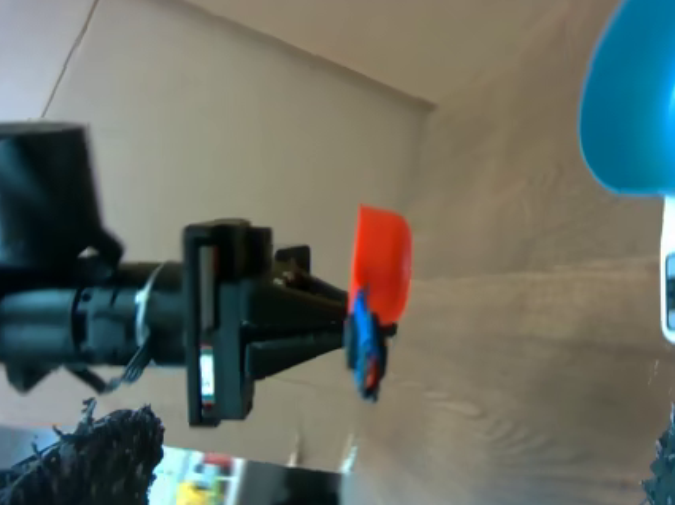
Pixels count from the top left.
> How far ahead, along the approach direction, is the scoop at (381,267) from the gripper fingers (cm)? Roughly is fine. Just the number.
15
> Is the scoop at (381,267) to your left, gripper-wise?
yes
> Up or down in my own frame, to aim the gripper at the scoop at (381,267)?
down
